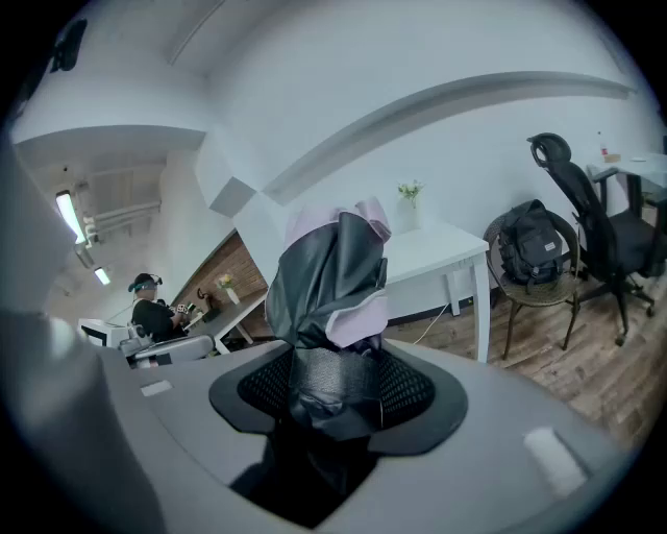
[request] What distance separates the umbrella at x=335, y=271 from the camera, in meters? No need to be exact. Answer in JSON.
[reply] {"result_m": 0.10}
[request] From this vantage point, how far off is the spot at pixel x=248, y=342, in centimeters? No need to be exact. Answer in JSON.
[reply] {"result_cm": 218}
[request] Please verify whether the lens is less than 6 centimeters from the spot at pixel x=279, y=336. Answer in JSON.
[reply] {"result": false}
